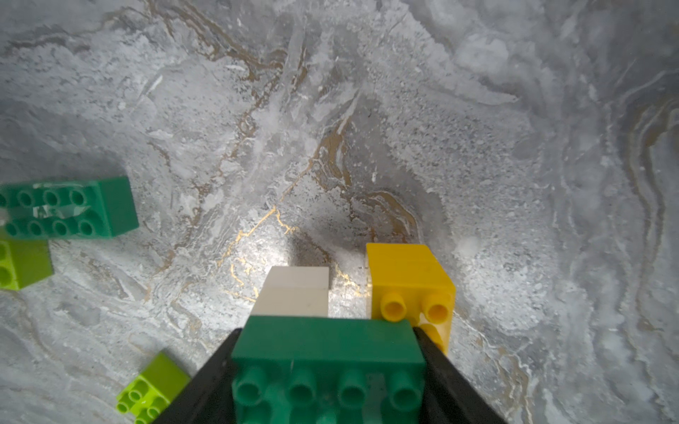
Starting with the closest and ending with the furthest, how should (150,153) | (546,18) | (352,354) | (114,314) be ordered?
1. (352,354)
2. (546,18)
3. (150,153)
4. (114,314)

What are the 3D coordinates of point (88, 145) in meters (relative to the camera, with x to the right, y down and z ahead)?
(-0.146, -0.035, 0.143)

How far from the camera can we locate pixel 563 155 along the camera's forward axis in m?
0.120

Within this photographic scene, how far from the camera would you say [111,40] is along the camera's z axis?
0.421ft

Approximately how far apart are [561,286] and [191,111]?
230 mm

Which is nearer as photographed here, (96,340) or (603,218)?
(603,218)

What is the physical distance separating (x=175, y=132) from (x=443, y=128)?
0.487 feet

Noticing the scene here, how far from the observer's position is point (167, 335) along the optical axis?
0.170 meters

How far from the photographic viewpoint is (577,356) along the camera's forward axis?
0.475 ft

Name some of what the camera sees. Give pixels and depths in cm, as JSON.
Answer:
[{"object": "dark-green brick", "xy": [328, 352], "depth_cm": 7.4}]

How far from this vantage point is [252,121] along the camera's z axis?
13.1 cm

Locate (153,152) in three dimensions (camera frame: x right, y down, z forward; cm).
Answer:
(-10.4, -3.0, 14.1)

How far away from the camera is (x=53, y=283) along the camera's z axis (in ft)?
0.553

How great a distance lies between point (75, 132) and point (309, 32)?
150 millimetres

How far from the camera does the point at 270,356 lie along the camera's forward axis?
0.073 meters

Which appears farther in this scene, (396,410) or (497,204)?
(497,204)

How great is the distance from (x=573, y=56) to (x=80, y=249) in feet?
0.989

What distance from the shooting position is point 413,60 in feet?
0.385
